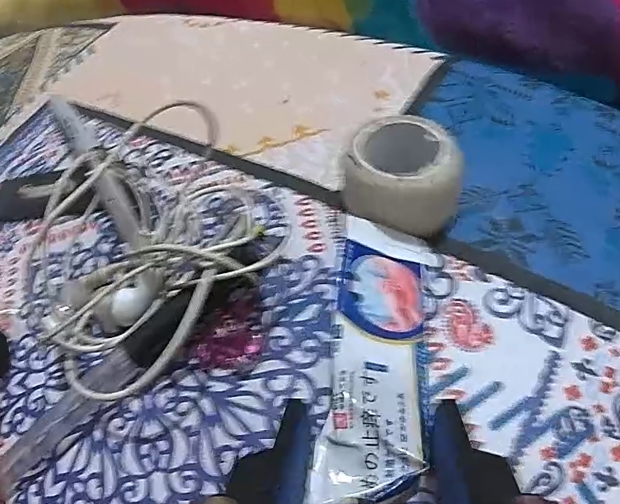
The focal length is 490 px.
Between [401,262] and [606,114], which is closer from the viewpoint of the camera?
[401,262]

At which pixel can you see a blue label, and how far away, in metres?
(375, 359), 0.125 metres

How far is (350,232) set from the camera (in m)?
0.15

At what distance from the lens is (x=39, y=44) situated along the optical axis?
321 mm

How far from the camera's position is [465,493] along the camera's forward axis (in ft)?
0.26

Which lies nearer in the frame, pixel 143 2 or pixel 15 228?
pixel 15 228

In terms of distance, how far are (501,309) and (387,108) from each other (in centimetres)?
10.3

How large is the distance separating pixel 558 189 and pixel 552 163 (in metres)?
0.01

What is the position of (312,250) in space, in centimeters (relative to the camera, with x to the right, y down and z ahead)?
(0.1, -0.1, 16.2)

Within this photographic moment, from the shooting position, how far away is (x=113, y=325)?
0.15m

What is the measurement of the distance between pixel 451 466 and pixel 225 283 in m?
0.08

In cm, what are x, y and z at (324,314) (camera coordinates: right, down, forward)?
(0.4, 1.9, 14.7)

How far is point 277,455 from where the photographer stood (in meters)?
0.10

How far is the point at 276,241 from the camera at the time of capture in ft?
0.54

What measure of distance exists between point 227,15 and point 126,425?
289 millimetres

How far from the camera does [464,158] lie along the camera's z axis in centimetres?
17.9

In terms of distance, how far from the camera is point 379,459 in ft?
0.36

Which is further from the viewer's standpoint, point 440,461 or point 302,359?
point 302,359
